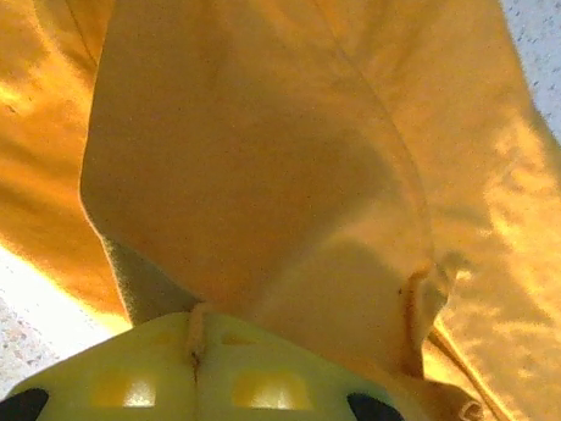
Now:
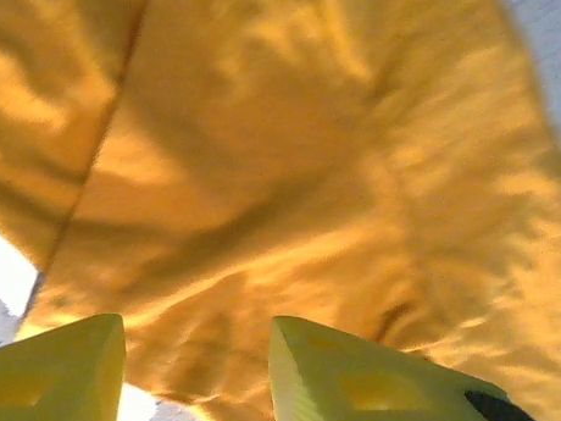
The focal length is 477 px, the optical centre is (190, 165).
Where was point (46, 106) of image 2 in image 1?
[9, 89]
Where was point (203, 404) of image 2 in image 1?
hidden
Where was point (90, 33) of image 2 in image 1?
[48, 11]
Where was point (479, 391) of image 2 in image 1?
on the gripper
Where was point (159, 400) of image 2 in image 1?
hidden
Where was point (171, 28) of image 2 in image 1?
[131, 3]
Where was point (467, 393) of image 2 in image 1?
on the gripper
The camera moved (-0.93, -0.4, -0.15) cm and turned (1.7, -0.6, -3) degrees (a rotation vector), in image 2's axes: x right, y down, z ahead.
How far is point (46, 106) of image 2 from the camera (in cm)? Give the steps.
Match in image 1: (9, 89)
Lens distortion: small
With the camera's turn undone = (9, 89) rotated by (-1.7, 0.6, 3) degrees = (19, 95)
Parallax in x = 19 - 46 = -27 px
Pixels from centre = 19 - 190 = -171 px
Depth = (focal length * move right - pixels from centre * move ahead) / parallax = (477 * (-0.93) - (-171) * (-0.15)) / (-27) = (-443.61 - 25.65) / (-27) = -469.26 / (-27) = 17.4 cm
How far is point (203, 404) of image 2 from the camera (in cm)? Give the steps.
Match in image 1: hidden, so can't triangulate
Depth by eye ~ 21.4 cm
